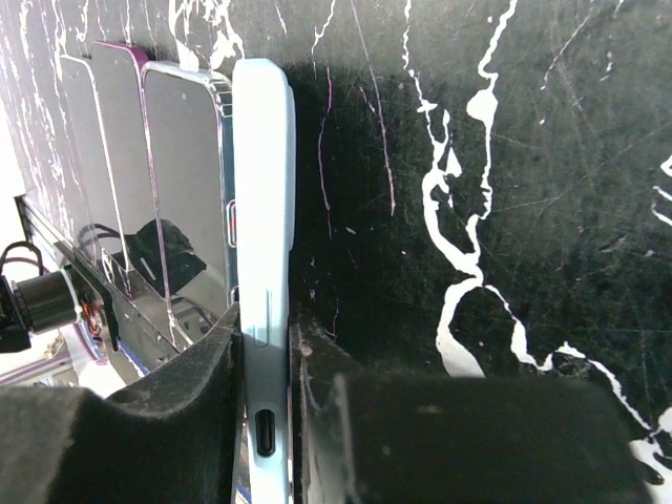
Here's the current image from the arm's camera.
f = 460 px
What advance is still needed to bring the fingertips level with the phone located at (263, 91) in mm?
Answer: The along-axis distance from the fingertips to the phone located at (263, 91) works out to 5 mm.
